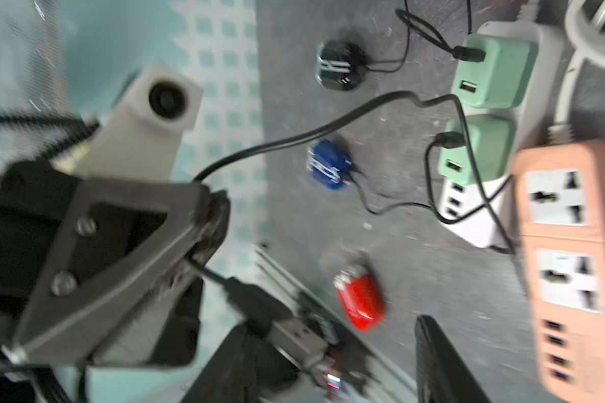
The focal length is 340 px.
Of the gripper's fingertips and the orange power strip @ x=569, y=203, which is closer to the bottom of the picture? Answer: The gripper's fingertips
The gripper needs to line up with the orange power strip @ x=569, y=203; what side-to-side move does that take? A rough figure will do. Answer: 0.15 meters right
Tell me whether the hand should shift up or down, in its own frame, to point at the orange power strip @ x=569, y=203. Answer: Down
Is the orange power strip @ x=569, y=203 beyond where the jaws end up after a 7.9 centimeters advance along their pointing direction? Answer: Yes
